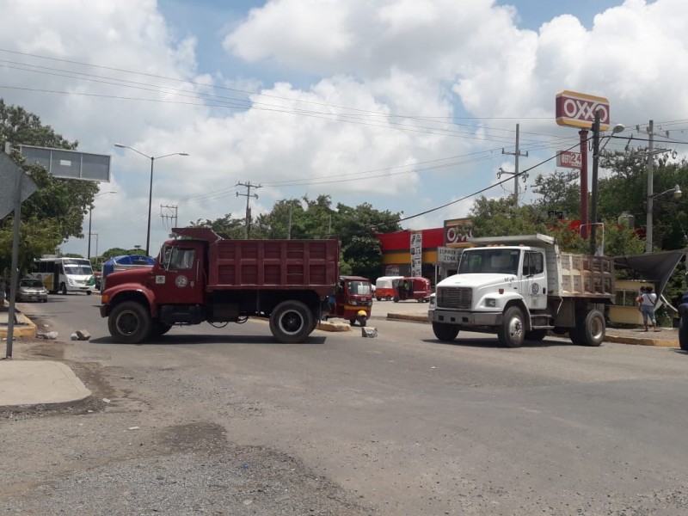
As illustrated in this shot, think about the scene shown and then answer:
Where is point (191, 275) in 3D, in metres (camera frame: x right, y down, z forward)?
(-3.63, 0.42, 16.08)

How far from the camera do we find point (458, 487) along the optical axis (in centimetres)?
526

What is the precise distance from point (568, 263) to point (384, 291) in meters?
35.7

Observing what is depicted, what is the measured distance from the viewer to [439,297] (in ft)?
56.2

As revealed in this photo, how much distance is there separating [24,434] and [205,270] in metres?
9.51

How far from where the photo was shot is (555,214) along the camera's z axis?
41.9m

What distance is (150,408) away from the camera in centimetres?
829

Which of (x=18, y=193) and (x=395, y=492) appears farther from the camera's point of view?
(x=18, y=193)

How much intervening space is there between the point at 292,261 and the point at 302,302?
1052 mm

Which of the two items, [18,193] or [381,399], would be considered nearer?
[381,399]

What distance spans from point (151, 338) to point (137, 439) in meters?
10.6

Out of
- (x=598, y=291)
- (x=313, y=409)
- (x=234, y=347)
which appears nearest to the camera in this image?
(x=313, y=409)

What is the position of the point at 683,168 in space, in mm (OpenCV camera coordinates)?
(22369, -5925, 44625)

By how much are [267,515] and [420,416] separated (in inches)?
136

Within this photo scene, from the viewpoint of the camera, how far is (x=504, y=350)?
52.4 ft

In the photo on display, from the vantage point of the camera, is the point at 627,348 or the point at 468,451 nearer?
the point at 468,451

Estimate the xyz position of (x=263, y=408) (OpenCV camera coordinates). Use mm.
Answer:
(-986, 1840, 8297)

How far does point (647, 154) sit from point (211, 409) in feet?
122

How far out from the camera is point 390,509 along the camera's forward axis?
4.77 meters

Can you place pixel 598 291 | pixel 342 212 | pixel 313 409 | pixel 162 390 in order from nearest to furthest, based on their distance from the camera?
pixel 313 409 < pixel 162 390 < pixel 598 291 < pixel 342 212

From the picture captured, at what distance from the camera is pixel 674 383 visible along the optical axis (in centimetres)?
1077

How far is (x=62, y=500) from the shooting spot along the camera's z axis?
4867 mm

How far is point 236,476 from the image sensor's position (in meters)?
5.47
